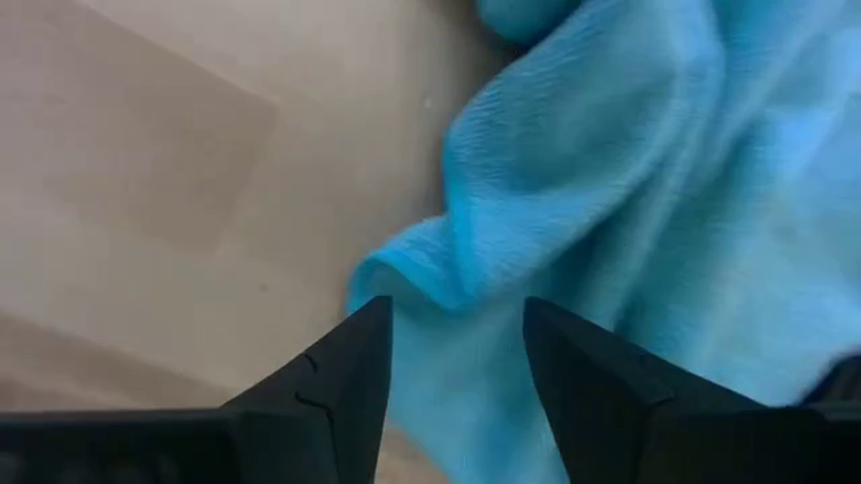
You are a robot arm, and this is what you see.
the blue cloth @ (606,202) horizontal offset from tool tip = 3.5 centimeters to the right
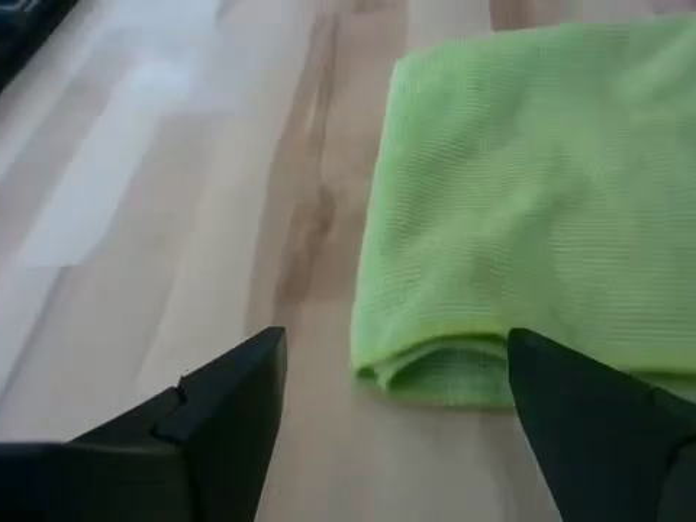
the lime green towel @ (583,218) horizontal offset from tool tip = 5.8 centimeters to the right
